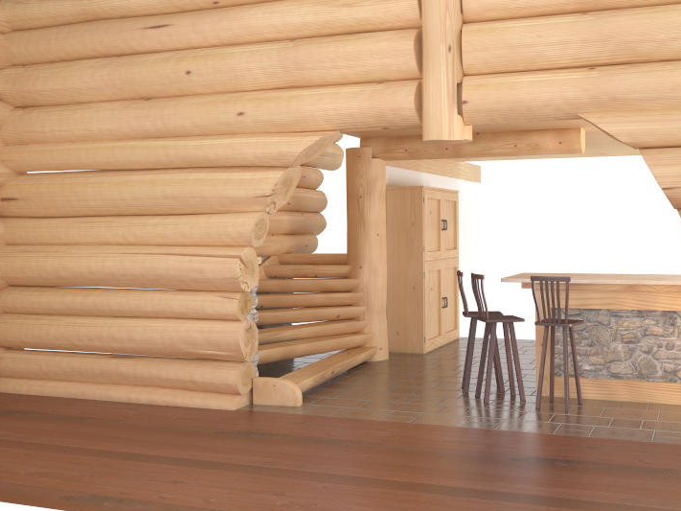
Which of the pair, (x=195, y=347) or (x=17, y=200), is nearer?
(x=195, y=347)

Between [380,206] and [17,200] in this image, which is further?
[380,206]

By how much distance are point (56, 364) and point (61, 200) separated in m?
1.80

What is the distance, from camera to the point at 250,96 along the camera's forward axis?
849 centimetres

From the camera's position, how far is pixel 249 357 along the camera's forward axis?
8.67m

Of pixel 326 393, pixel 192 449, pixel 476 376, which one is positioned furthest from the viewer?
pixel 476 376

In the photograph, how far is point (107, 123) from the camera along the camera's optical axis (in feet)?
30.0

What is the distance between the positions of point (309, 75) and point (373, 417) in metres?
3.35

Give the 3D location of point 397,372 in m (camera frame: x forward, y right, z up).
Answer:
(10.64, 0.71, -1.46)

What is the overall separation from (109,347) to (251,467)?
329cm

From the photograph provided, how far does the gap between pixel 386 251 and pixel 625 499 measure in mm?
6556

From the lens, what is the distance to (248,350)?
28.4 feet

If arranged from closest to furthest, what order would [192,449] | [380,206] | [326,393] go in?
1. [192,449]
2. [326,393]
3. [380,206]

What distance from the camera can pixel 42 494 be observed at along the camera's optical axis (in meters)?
5.99

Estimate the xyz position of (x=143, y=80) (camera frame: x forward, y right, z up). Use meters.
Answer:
(8.95, -2.06, 1.83)

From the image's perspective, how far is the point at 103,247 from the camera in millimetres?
9284

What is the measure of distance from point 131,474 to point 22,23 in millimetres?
5735

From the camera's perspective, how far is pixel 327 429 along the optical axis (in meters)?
7.72

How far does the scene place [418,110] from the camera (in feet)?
25.6

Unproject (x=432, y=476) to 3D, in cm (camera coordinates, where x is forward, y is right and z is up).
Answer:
(620, 67, -160)

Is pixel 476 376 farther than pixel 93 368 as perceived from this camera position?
Yes

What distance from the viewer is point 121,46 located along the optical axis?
9.16m

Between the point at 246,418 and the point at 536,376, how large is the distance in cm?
312
